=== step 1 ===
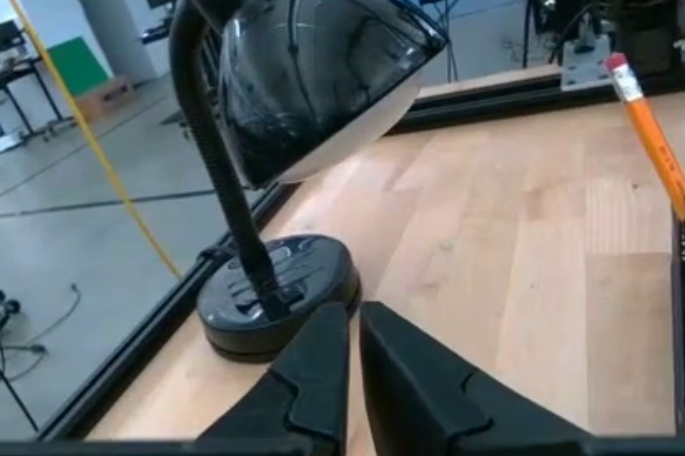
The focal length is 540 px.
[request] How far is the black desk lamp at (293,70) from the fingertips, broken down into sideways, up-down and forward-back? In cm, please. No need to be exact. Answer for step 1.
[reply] 1 left, 4 up, 17 forward
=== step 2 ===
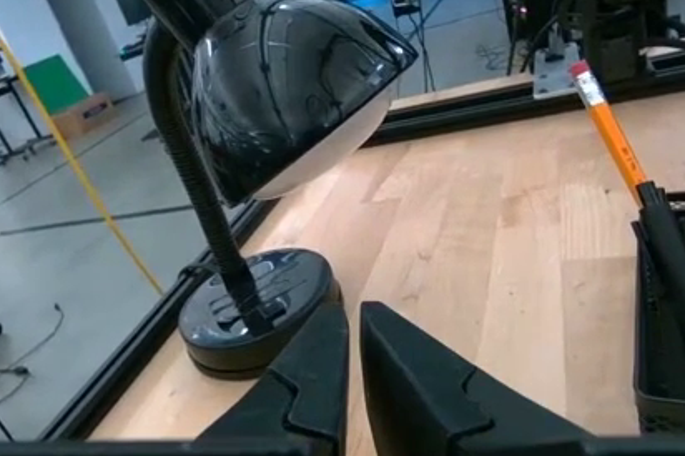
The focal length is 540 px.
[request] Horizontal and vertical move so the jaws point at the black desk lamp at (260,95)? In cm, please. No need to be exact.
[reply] 3 left, 2 up
